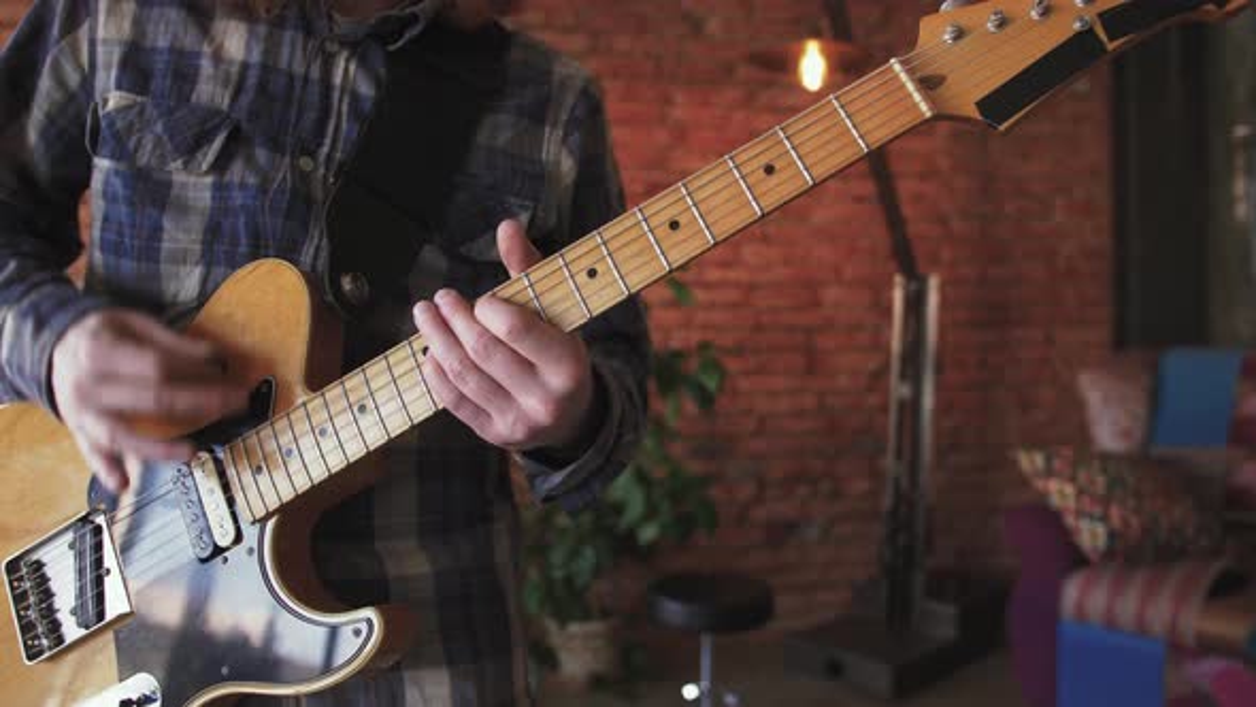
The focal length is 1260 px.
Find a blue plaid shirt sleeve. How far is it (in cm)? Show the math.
Pixel: (601, 333)
Edges: (592, 86), (597, 495)
Span in the image = √((597 - 592)² + (495 - 86)²) = 409 px
Physical span ≈ 26.7 cm
Distance = focal length · physical span / span in the image = 1260 · 26.7 / 409 = 82.3 cm
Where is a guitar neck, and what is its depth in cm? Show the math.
Pixel: (584, 280)
Edges: (233, 484), (916, 88)
Span in the image = √((916 - 233)² + (484 - 88)²) = 789 px
Physical span ≈ 46.1 cm
Distance = focal length · physical span / span in the image = 1260 · 46.1 / 789 = 73.6 cm
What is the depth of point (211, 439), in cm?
77.9
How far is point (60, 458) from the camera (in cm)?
80.1
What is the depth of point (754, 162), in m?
0.728
